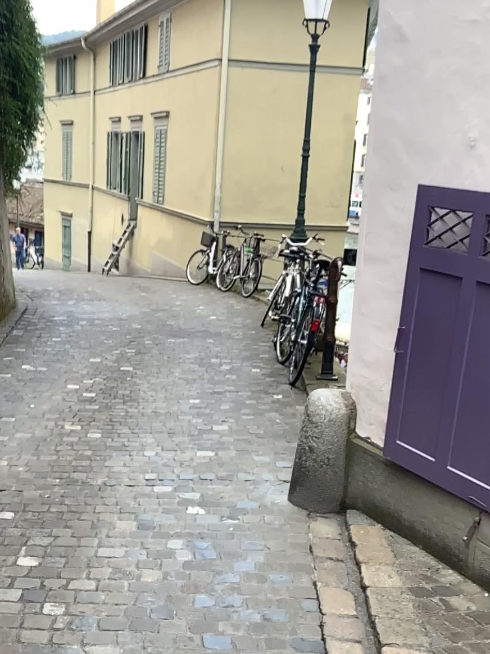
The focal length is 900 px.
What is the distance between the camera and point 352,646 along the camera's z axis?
116 inches

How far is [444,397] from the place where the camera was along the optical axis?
3.55 meters

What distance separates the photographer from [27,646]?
2801mm

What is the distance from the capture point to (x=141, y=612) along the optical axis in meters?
3.08

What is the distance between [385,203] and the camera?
3878 millimetres

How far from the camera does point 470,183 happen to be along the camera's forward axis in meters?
3.44

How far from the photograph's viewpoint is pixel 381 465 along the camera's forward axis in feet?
12.9

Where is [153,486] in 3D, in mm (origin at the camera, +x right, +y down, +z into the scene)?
(-451, 791, 4415)

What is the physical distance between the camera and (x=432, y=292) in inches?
141

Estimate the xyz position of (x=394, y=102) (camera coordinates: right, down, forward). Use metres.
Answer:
(0.61, -0.92, 3.79)

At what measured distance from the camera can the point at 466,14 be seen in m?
3.42

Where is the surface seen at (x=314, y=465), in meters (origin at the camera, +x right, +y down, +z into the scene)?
(0.33, 0.66, 4.30)
